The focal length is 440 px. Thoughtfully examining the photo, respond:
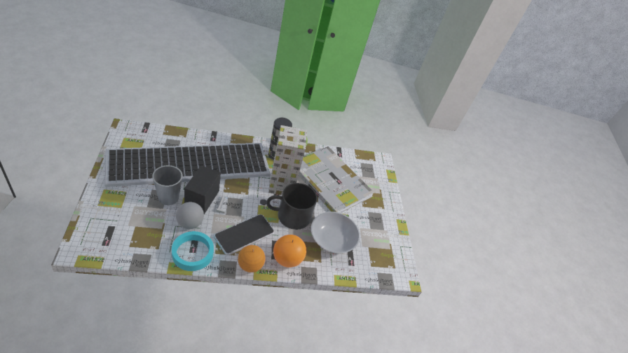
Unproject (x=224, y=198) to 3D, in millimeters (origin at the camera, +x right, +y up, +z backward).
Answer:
(-239, -59, -1177)

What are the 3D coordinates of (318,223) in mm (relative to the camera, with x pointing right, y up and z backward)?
(12, -126, -1168)

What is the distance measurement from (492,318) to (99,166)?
1.85 meters

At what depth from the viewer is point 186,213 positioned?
105.0 centimetres

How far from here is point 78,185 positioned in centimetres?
214.2

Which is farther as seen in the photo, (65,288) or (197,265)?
(65,288)

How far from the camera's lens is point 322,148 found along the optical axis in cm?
137.2

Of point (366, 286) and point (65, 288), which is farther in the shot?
point (65, 288)

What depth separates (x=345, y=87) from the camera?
2830 millimetres

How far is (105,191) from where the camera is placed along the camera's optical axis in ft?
3.68

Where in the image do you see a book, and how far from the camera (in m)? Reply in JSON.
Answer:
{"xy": [333, 181], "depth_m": 1.287}

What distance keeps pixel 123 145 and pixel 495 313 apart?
1838 millimetres

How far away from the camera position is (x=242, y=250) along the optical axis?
3.373 ft

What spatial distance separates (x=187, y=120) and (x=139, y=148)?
1.44 metres

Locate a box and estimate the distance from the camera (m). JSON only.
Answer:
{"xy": [202, 188], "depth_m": 1.096}

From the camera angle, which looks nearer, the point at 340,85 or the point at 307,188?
the point at 307,188

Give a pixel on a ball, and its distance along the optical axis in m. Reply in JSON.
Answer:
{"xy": [189, 215], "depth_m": 1.051}

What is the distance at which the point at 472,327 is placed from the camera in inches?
80.87

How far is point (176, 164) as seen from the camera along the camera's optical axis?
1.21m

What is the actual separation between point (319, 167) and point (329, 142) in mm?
1440

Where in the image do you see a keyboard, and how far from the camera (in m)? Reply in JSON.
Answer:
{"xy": [186, 159], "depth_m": 1.228}
